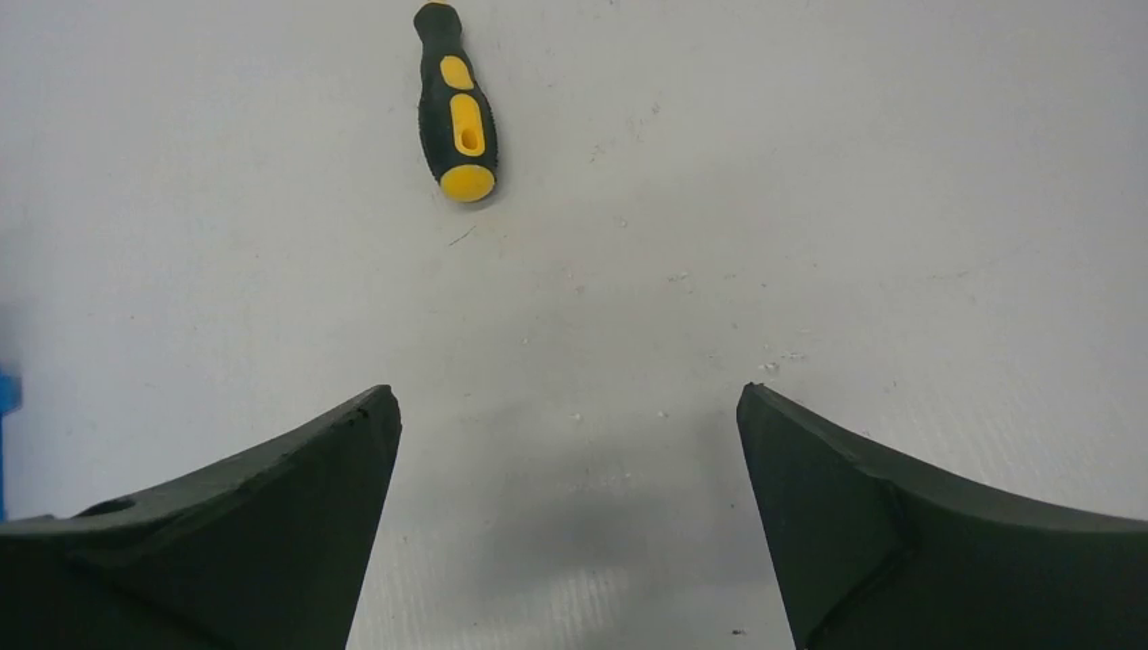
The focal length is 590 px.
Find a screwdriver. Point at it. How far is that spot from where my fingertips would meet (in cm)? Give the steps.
Where the fingertips would meet: pixel (569, 400), depth ≈ 14.9 cm
Screwdriver: pixel (456, 121), depth ≈ 22.4 cm
Forward = object depth - fingertip depth = 22.4 - 14.9 = 7.5 cm
Right of the fingertips ≈ -4.4 cm
Down from the fingertips ≈ -9.8 cm
Total distance = √(forward² + right² + down²) = √(7.5² + (-4.4)² + (-9.8)²) = 13.1 cm
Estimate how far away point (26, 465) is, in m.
0.25
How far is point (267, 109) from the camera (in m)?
0.28
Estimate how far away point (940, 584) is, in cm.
7.0
